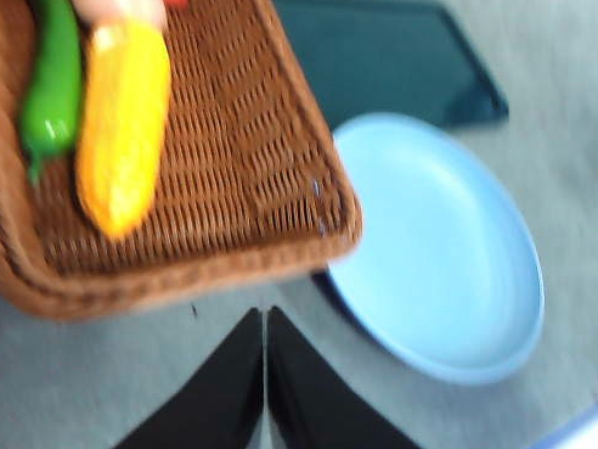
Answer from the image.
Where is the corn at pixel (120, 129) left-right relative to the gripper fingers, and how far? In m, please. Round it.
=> Left by 0.08 m
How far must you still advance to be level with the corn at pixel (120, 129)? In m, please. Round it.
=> 0.17 m
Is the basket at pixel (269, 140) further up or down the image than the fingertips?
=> Up
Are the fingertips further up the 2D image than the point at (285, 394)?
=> Yes
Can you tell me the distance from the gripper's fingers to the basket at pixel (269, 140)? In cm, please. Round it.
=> 24 cm
